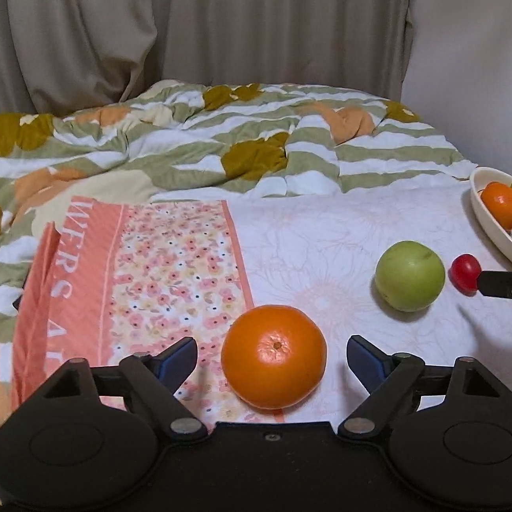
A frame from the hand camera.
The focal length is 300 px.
Operator: If a box is put right beside the small orange at (273, 356) on its right-hand side in the picture, is it horizontally closer to the green apple at (409, 278) than the small orange at (273, 356) is?
Robot: yes
Operator: To make the red cherry tomato at (464, 272) as far from the camera as the small orange at (273, 356), which way would the red cherry tomato at (464, 272) need to move, away from the camera or toward the camera?
Robot: toward the camera
Operator: Sorting items by how far they are from the camera, farthest first, does the red cherry tomato at (464, 272) come after the small orange at (273, 356)?
Robot: no
Operator: After the small orange at (273, 356) and the green apple at (409, 278) trade places, the green apple at (409, 278) ends up on which side of where it started in the image, right or left?
Robot: left
